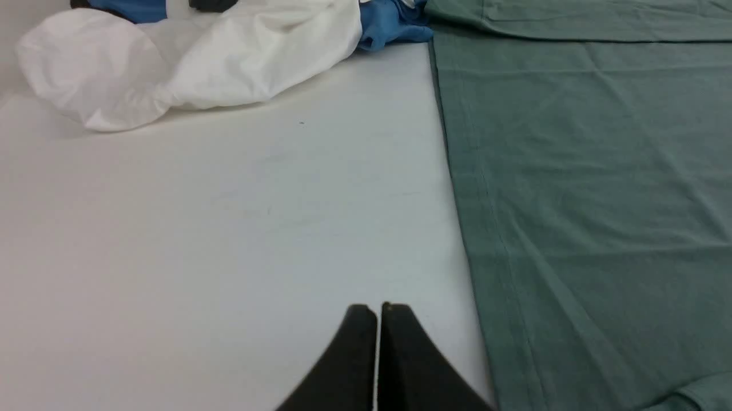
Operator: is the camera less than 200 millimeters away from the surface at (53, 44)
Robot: no
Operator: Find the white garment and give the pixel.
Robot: (189, 62)
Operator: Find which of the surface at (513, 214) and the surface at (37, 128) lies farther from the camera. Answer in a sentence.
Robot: Ranking the surface at (513, 214) and the surface at (37, 128) by depth, the farther comes out as the surface at (37, 128).
